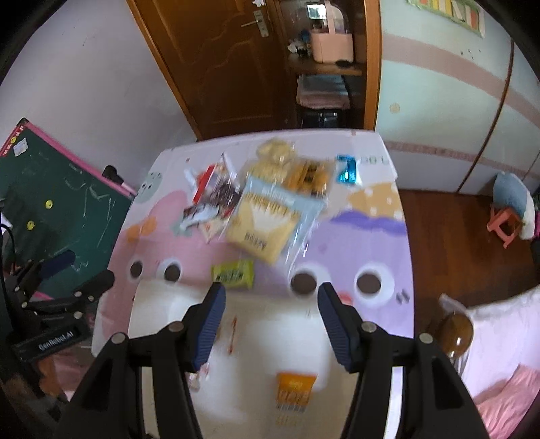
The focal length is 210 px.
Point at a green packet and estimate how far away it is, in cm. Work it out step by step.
Location: (234, 274)
Endpoints: (232, 261), (232, 288)
Size in pixels = 288 - 261 = 27 px
Real size: about 4.4 cm
Distance from the camera = focal length * real size / size in pixels = 210 * 4.4 / 27 = 34.2 cm
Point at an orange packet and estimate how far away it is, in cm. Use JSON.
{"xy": [295, 388], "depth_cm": 21.6}
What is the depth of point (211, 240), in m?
0.378
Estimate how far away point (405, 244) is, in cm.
29.5
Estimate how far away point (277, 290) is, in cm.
31.0
